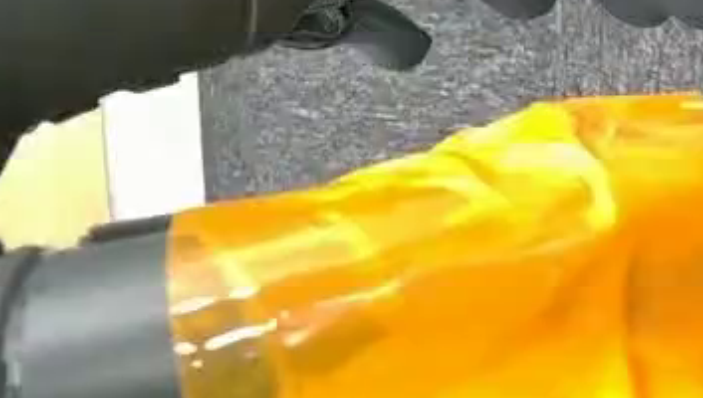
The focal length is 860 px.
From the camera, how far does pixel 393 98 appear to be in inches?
33.01

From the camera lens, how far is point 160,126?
1.09 m

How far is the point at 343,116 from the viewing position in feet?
2.93

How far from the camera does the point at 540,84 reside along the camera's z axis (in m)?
0.71

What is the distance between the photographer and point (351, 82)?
2.890ft

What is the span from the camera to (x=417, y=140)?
817 millimetres

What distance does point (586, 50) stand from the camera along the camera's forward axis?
0.67 m
